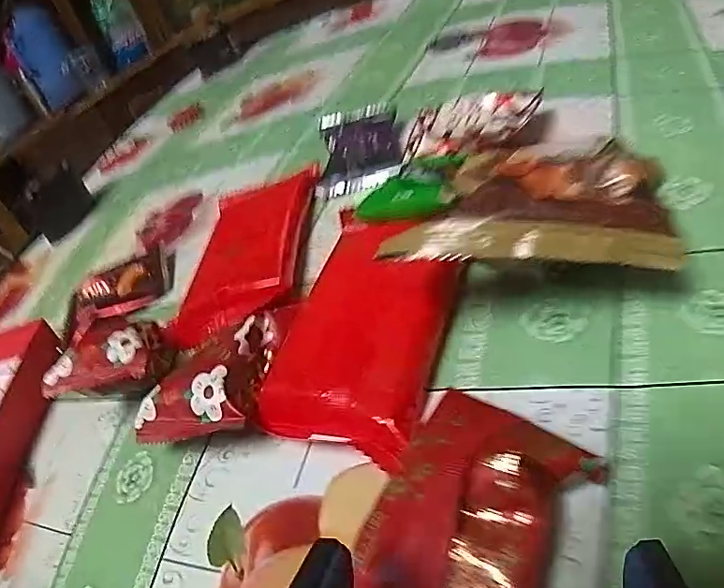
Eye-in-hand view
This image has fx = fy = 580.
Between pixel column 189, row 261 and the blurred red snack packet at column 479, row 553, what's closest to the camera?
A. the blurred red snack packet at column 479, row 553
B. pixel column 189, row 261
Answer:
A. the blurred red snack packet at column 479, row 553
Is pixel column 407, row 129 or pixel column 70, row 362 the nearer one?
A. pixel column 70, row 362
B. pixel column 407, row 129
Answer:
A. pixel column 70, row 362
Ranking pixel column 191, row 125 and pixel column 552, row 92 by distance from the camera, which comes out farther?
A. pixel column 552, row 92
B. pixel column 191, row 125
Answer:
B. pixel column 191, row 125
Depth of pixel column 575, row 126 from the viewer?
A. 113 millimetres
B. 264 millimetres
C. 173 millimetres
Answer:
B. 264 millimetres
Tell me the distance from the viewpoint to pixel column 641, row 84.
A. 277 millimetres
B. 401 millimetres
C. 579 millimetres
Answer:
A. 277 millimetres
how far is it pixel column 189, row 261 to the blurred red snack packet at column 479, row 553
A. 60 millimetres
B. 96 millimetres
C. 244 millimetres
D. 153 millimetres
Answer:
C. 244 millimetres
